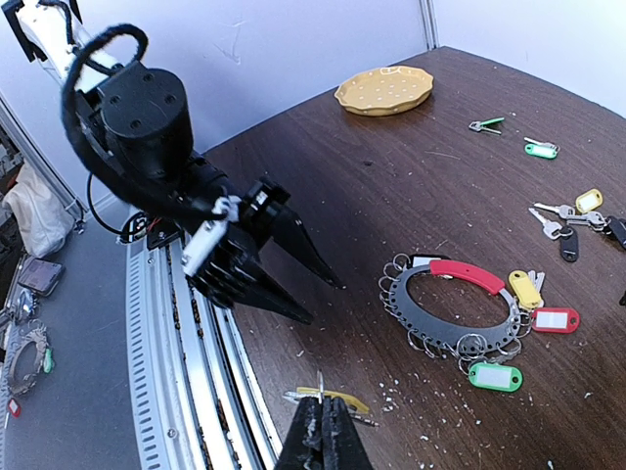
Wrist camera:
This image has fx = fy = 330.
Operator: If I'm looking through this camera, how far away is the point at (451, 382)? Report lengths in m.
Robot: 0.250
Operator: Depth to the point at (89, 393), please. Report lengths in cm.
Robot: 33.3
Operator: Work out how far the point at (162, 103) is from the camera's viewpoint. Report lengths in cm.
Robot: 18.0
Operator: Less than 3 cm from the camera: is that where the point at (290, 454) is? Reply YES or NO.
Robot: NO
